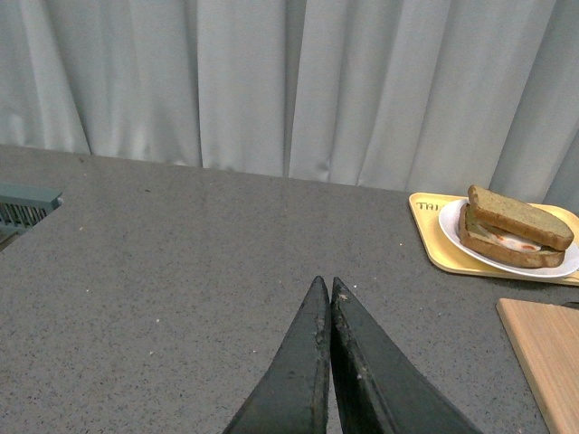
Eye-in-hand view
1. Which lies at a shorter distance from the camera: the point at 316,151 or the point at 223,361?
point at 223,361
2. Which lies at a shorter distance from the camera: the point at 121,50 or the point at 134,403?
point at 134,403
3. Which lies at a shorter distance from the camera: the point at 169,14 or the point at 536,219?
point at 536,219
4. Tell me how far it is between the point at 542,115 and the point at 134,403. [inches] Digits only.
29.0
5. What's the distance between the point at 223,361 and the point at 316,151? [inches] Digits only.
17.7
6. i need the depth for the point at 542,115
[inches] Digits only.
24.3
7. Roughly how far is the point at 121,50 from the point at 169,14 in the actual scene? [inches] Digits only.
5.1
